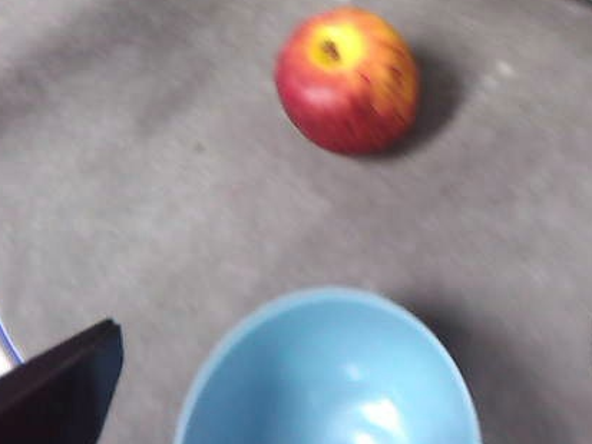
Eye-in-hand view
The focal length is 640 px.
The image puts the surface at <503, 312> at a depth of 299 millimetres.
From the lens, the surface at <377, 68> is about 310 millimetres away.
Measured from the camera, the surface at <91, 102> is 457 millimetres away.
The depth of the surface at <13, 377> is 104 millimetres.
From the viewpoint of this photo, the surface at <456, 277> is 314 millimetres away.
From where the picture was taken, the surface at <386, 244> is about 335 millimetres away.
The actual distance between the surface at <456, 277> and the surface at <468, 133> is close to 82 millimetres.
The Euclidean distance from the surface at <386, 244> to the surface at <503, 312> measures 69 millimetres.
